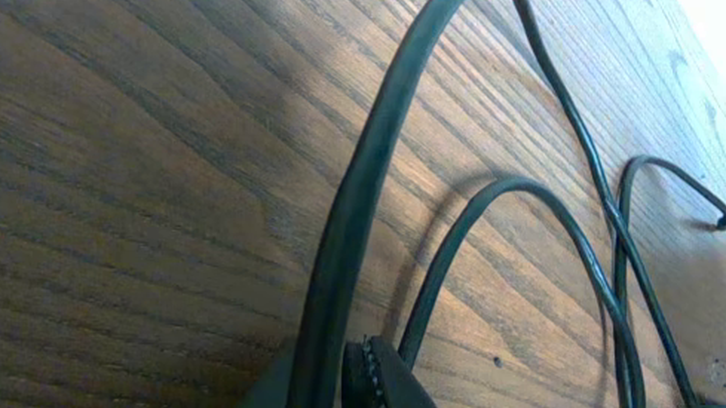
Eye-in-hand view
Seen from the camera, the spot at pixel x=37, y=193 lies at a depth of 7.3 centimetres.
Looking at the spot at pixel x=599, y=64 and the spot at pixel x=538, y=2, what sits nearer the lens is the spot at pixel x=538, y=2.
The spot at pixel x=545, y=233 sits 18.8 centimetres from the camera.
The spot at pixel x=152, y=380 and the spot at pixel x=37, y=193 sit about 3.6 centimetres from each other.
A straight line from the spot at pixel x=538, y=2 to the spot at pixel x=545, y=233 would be 10.8 centimetres long.
